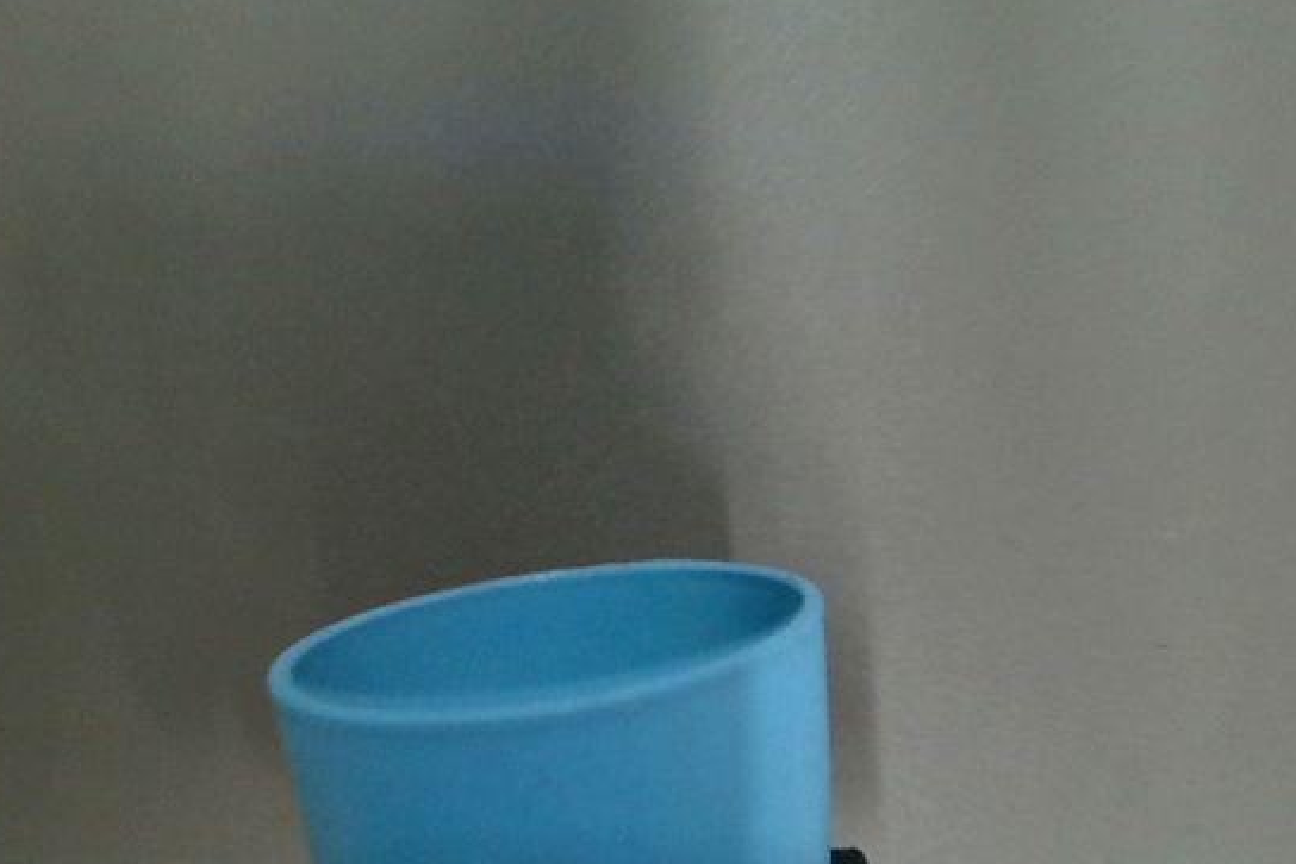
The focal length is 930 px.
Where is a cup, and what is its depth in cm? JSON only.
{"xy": [561, 772], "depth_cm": 10.1}
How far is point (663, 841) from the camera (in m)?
0.10
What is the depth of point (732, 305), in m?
0.18
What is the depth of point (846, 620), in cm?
18.1
